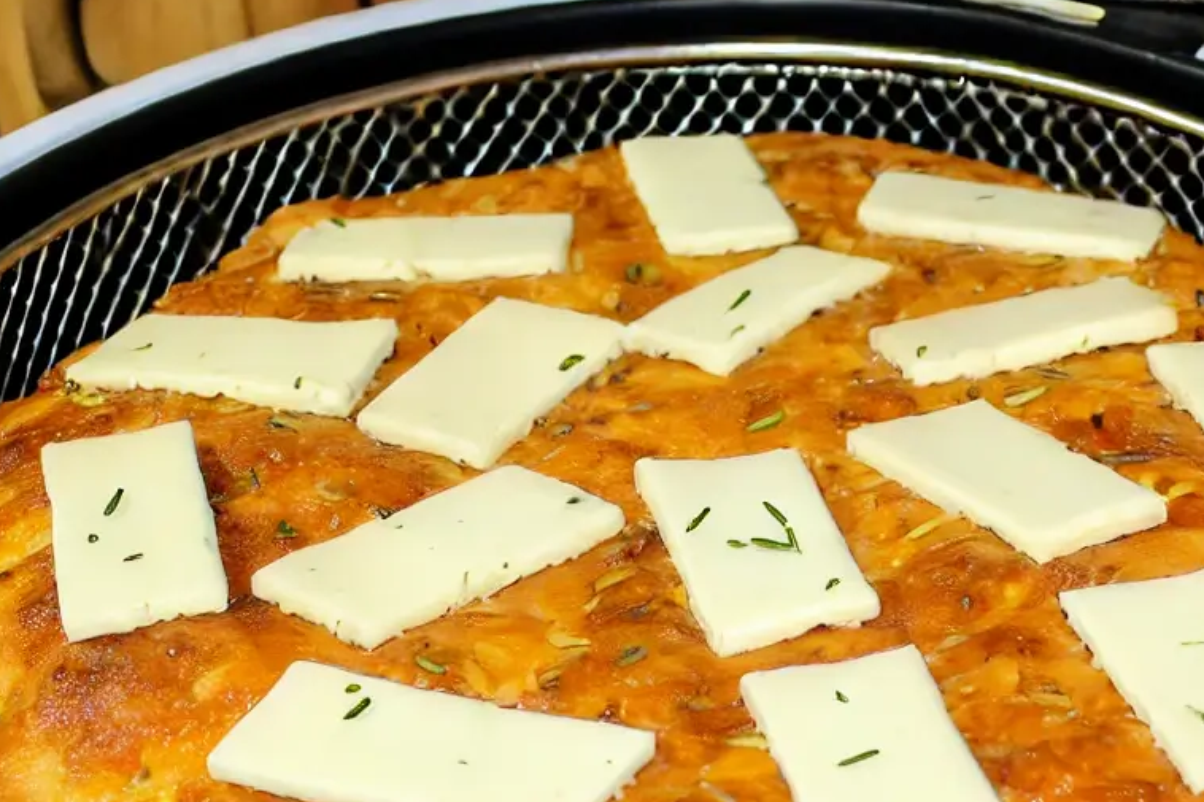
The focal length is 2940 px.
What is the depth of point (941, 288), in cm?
55.4
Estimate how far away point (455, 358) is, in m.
0.527
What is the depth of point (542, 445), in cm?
51.5
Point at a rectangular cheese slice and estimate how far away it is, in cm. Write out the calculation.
Pixel: (429, 756)
Opposite edges: (227, 734), (631, 778)
Size in the image = √((631 - 227)² + (778 - 734)²) = 406 px
True size ≈ 6.0 cm
Depth = focal length · true size / size in the image = 2940 · 6.0 / 406 = 43.4 cm
